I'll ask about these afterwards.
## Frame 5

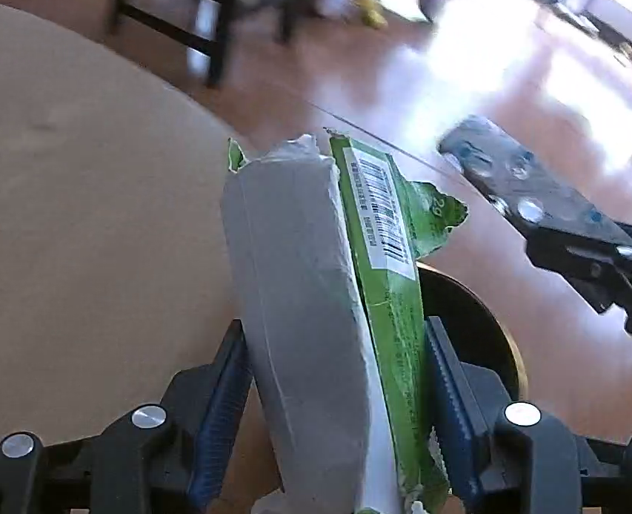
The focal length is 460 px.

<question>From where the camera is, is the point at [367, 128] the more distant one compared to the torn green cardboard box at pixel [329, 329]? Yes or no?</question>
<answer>Yes</answer>
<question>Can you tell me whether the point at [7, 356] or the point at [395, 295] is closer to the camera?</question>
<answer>The nearer one is the point at [395, 295].</answer>
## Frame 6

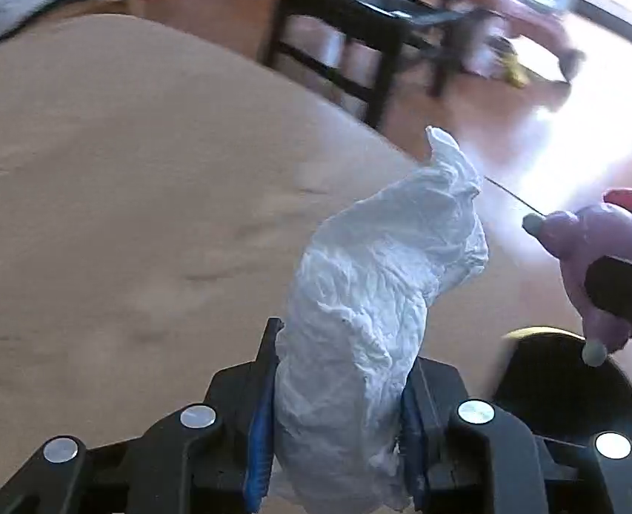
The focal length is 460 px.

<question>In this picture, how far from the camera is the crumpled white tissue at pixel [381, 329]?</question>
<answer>It's roughly 9.3 centimeters from the lens.</answer>
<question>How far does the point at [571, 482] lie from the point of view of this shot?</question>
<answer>6.3 centimeters or so.</answer>
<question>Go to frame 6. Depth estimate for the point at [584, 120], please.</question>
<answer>The point at [584, 120] sits about 135.7 centimeters away.</answer>
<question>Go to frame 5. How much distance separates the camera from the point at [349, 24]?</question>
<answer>The depth is 138.9 centimeters.</answer>
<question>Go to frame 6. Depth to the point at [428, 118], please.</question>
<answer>The depth is 116.3 centimeters.</answer>
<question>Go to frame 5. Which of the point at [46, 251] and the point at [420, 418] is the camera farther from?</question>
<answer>Looks like the point at [46, 251].</answer>
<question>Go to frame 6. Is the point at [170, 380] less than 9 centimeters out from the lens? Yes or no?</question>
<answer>No</answer>
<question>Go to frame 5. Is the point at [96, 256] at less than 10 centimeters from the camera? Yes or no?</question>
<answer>No</answer>
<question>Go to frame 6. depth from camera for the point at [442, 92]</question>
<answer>That's 122.7 centimeters.</answer>
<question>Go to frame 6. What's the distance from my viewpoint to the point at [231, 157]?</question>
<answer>The depth is 28.3 centimeters.</answer>
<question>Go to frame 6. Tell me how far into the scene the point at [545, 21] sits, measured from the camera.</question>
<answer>Somewhere near 133.6 centimeters.</answer>
